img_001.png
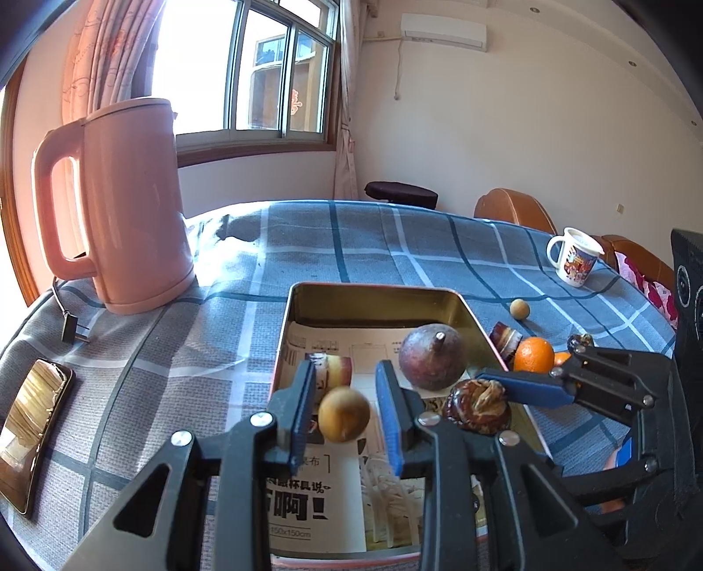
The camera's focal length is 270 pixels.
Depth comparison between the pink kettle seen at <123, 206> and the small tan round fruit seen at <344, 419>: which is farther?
The pink kettle, by depth.

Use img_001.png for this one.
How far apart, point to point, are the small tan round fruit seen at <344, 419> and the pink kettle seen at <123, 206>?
They're about 0.28 metres apart.

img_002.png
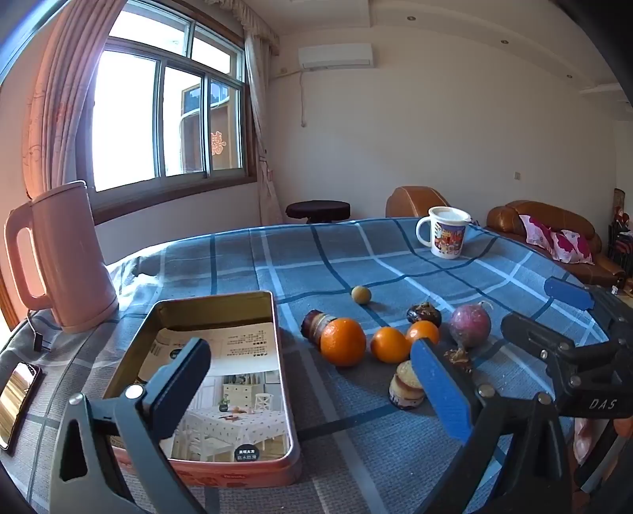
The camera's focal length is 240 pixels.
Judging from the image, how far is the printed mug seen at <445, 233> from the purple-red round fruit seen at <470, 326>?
I'd say 0.30 metres.

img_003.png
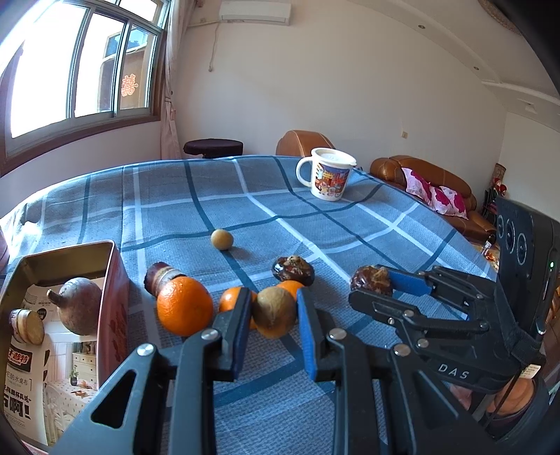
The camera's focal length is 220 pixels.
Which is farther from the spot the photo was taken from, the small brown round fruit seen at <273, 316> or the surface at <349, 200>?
the surface at <349, 200>

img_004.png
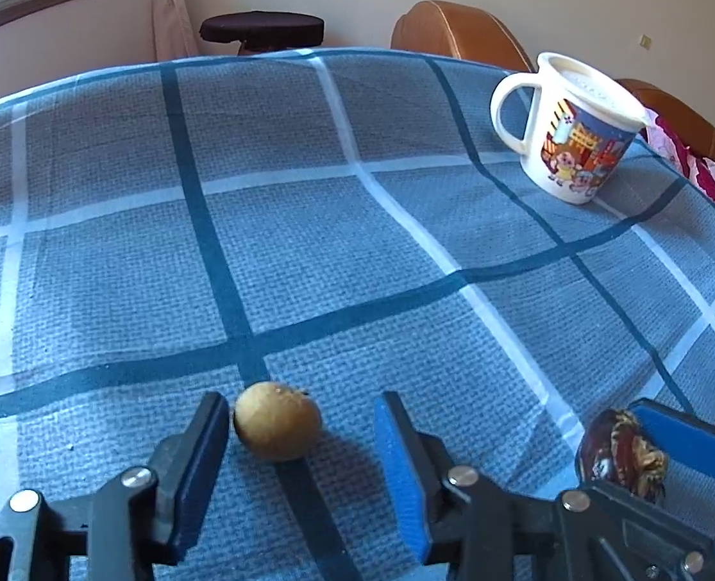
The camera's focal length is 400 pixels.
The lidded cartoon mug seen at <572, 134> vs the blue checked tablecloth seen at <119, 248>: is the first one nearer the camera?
No.

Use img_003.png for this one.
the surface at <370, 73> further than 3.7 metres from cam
No.

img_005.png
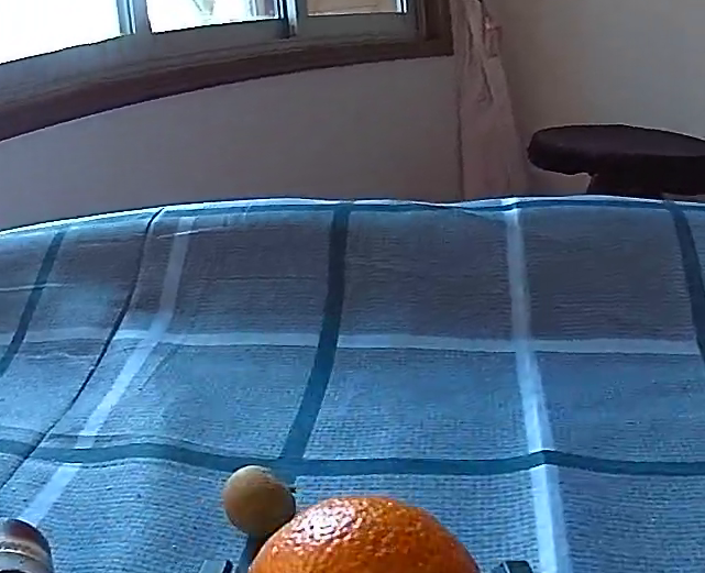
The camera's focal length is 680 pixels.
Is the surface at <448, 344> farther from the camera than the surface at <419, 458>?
Yes.

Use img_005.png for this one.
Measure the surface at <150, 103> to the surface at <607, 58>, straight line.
Roughly 1.65 metres in a straight line.

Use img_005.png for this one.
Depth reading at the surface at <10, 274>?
0.44 metres.

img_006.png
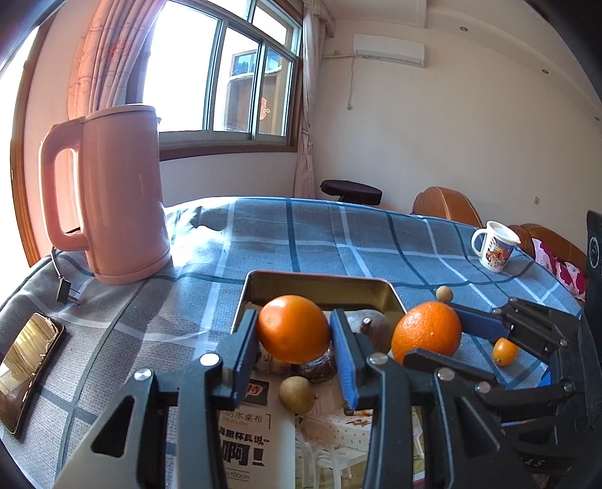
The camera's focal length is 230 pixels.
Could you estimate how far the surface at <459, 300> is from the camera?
The depth is 0.29 metres.

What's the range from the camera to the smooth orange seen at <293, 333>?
It's roughly 0.10 metres from the lens.

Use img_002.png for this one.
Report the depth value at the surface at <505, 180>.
Maybe 1.92 metres.

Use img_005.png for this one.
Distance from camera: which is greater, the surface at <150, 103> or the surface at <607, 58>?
The surface at <607, 58> is the more distant one.

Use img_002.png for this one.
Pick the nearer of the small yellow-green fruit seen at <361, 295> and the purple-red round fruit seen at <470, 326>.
The purple-red round fruit, it seems.

